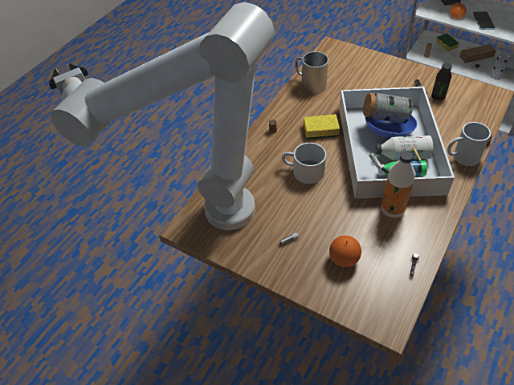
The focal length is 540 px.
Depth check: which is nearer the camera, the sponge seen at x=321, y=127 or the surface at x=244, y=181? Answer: It looks like the surface at x=244, y=181 is nearer.
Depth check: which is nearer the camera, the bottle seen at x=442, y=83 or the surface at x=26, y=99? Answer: It looks like the bottle seen at x=442, y=83 is nearer.
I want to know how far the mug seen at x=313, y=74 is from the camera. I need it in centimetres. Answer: Its depth is about 174 centimeters.
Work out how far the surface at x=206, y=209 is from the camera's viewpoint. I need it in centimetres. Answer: Close to 146 centimeters.
